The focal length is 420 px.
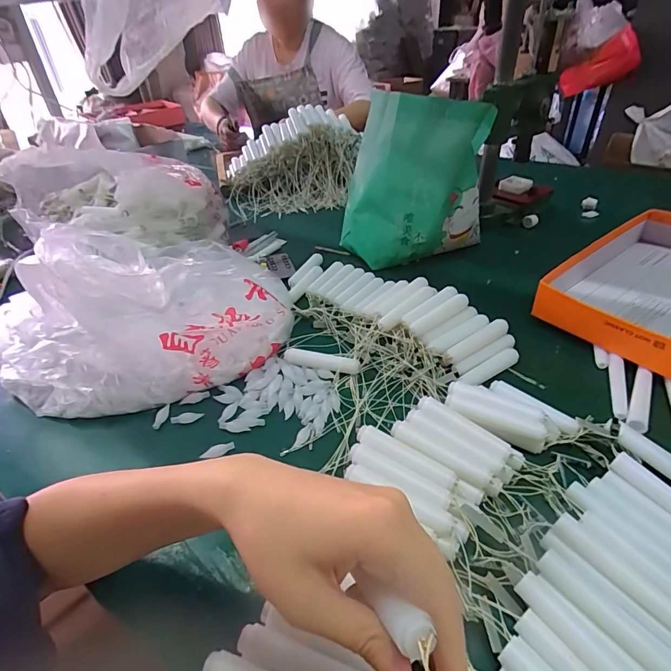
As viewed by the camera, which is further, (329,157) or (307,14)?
(307,14)

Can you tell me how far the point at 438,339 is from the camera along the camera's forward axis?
485mm

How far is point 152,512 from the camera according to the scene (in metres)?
0.231

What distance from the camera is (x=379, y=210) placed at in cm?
64.0

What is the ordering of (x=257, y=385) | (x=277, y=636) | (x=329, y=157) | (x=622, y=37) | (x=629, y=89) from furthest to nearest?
(x=629, y=89)
(x=622, y=37)
(x=329, y=157)
(x=257, y=385)
(x=277, y=636)

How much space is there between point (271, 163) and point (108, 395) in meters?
0.719

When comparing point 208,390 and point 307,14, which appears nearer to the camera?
point 208,390

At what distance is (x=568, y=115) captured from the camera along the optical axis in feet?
7.528

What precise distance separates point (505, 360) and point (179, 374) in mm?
368

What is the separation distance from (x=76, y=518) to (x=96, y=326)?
10.03 inches

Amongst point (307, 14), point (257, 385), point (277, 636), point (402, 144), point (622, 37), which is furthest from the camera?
point (622, 37)

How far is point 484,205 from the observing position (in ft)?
2.410

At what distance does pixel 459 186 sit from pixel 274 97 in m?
1.108

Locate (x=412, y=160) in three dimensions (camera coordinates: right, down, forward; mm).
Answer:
(108, -244, 583)

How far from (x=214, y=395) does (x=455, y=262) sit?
436 mm

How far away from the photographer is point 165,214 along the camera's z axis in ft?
2.285

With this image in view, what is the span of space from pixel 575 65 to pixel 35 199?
6.741ft

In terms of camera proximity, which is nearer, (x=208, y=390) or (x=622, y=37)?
(x=208, y=390)

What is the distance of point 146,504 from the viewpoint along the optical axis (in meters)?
0.234

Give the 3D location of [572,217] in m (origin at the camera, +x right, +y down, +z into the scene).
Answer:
(0.435, -0.216, 0.768)

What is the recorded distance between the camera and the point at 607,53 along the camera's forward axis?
5.460 feet

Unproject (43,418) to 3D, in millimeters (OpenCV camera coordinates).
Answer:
(-327, 93, 467)

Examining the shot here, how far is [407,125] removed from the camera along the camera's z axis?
559 millimetres
